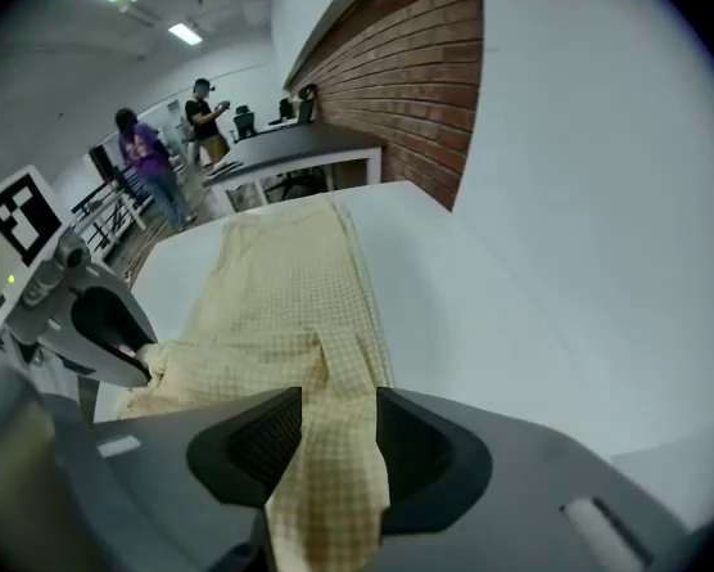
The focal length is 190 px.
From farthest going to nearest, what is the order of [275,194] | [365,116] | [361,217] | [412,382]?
[275,194] → [365,116] → [361,217] → [412,382]

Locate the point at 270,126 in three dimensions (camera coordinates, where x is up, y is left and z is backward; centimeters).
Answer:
(201.4, 103.6, -189.8)

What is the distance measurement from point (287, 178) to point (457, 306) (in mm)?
2483

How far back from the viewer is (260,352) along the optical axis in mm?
161

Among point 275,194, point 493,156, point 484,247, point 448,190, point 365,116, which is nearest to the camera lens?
point 493,156

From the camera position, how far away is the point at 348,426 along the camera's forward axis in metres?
0.13

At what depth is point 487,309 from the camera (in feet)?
0.66

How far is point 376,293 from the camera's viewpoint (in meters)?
0.21

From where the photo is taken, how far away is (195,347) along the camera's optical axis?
0.524 ft

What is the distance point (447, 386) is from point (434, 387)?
0.01 m

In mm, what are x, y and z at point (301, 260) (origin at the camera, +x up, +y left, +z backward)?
(34, 73, -247)

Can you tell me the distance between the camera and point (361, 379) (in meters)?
0.14

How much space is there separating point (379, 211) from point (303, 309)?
0.22 m

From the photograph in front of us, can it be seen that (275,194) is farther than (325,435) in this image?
Yes

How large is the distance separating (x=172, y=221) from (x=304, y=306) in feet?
10.72

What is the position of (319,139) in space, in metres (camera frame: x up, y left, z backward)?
(0.757, 0.181, -0.856)

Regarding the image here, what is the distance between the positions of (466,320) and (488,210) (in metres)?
0.17

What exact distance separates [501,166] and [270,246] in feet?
1.10

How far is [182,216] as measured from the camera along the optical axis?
206.3cm

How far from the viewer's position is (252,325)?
18.3cm

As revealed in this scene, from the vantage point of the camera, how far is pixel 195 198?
2408 mm

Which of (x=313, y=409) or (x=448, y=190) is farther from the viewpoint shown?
(x=448, y=190)

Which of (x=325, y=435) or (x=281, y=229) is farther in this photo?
(x=281, y=229)
